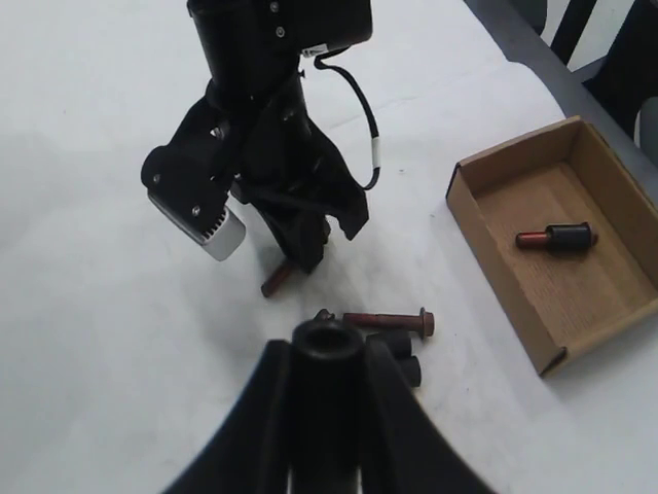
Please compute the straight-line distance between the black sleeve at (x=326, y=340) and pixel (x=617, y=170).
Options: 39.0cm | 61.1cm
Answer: 39.0cm
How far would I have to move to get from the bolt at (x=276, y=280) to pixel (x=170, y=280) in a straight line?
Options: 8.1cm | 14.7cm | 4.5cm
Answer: 8.1cm
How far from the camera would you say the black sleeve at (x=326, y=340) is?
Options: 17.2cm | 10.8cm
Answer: 10.8cm
